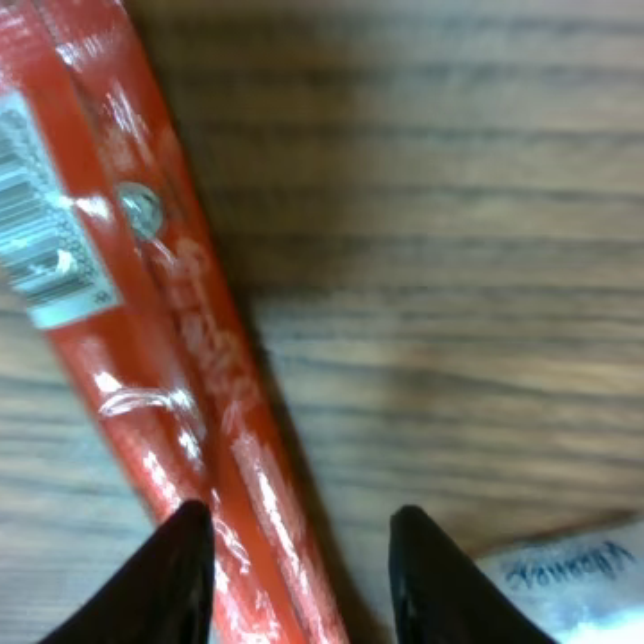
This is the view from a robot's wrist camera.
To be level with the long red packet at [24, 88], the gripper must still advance 0.4 in.
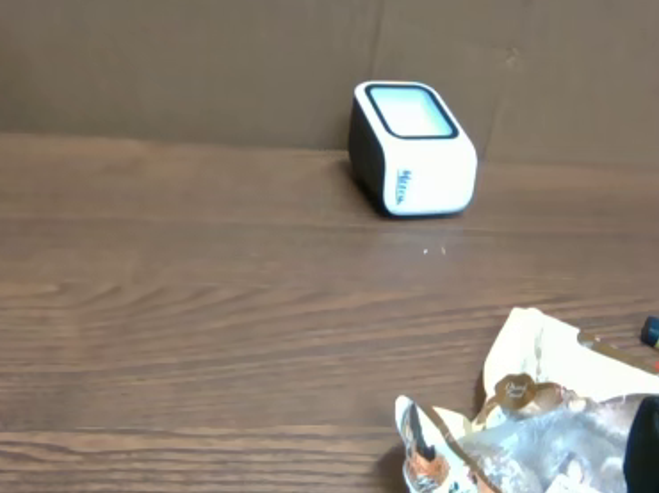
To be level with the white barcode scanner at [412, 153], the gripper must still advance 15.5 in.
